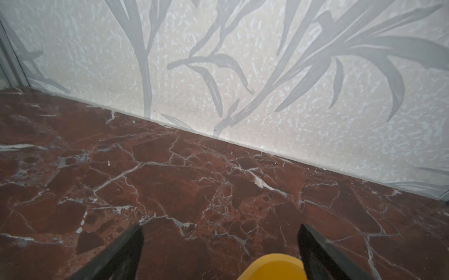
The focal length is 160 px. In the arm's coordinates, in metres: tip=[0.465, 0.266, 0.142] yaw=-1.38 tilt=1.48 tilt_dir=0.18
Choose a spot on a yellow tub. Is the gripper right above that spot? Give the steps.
Yellow tub: at (273, 266)
Where the gripper would land: below the picture
Offset right in the picture ≈ 0.064 m
Offset up in the picture ≈ 0.014 m
Picture right, in the arm's axes = (cos(yaw), sin(yaw)) = (cos(-1.38), sin(-1.38)) = (0.190, -0.982)
Picture up, in the arm's axes = (-sin(yaw), cos(yaw)) = (0.982, 0.190)
Move = offset right * picture right + offset up * picture up = 0.064 * (0.190, -0.982) + 0.014 * (0.982, 0.190) = (0.026, -0.060) m
New position = tip + move = (0.465, 0.266) + (0.026, -0.060) = (0.491, 0.206) m
Length of the move = sqrt(0.026^2 + (-0.060)^2) = 0.065 m
Lined up (within 0.02 m)? 0.065 >= 0.02, so no
